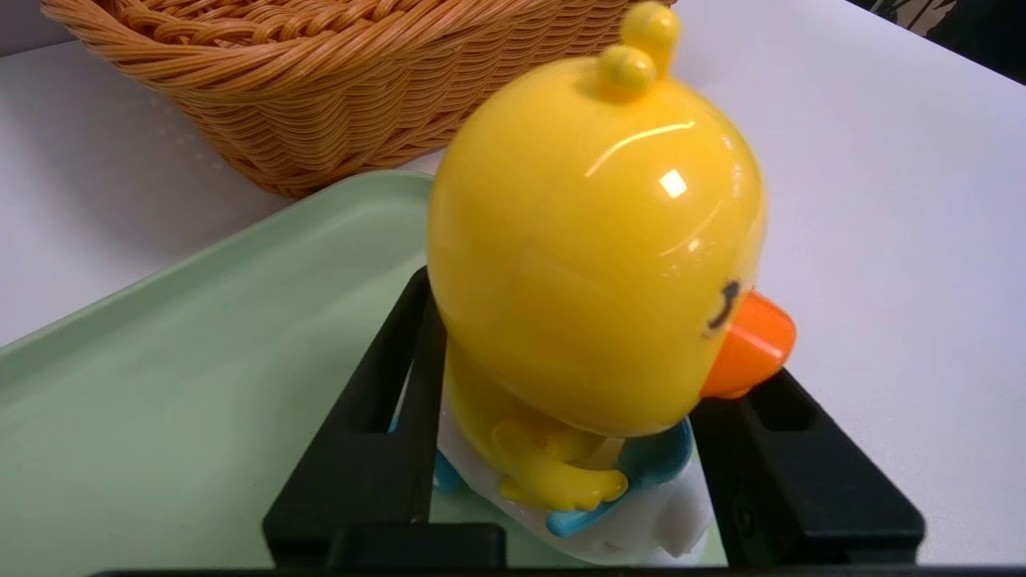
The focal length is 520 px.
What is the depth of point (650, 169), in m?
0.07
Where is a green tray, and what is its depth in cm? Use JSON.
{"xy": [169, 391], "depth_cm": 15.5}
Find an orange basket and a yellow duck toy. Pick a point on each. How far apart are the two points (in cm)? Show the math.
Orange basket: pixel (325, 86), depth ≈ 13.9 cm
Yellow duck toy: pixel (596, 221), depth ≈ 7.1 cm
Difference in the image plane ≈ 7.7 cm
Depth difference = 13.9 - 7.1 = 6.8 cm
Straight-line distance = sqrt(difference in the image plane^2 + depth difference^2) = sqrt(7.7^2 + 6.8^2) = 10.3 cm
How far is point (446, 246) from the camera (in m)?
0.09
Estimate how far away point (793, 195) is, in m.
0.25
